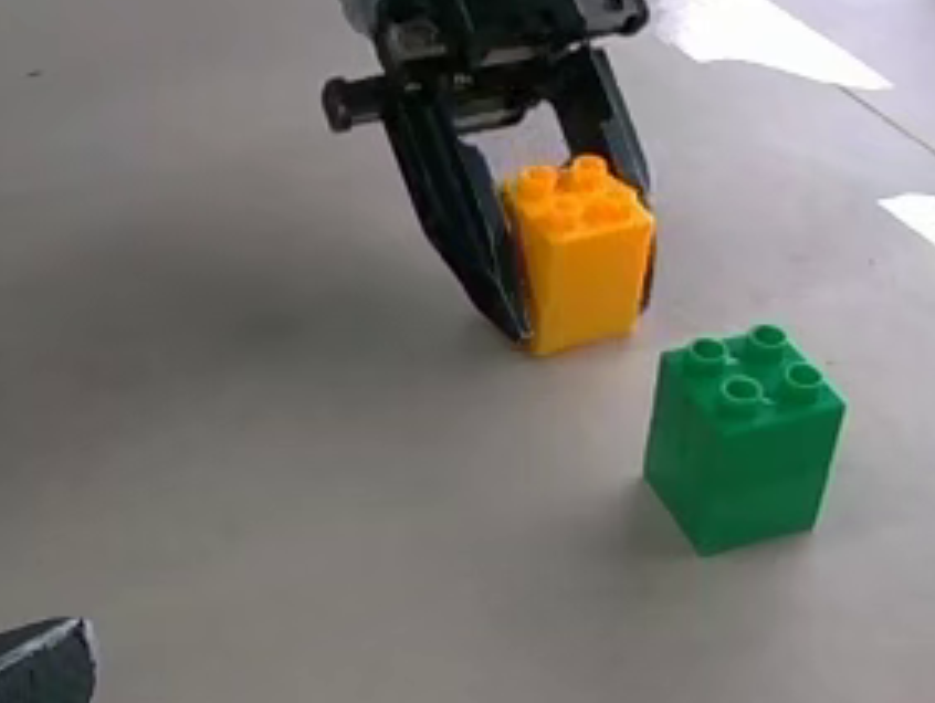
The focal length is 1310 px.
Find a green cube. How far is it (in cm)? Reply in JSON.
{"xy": [741, 419], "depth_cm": 28.1}
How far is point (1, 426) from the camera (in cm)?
33.0
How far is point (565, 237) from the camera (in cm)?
33.2
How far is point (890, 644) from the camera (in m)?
0.28
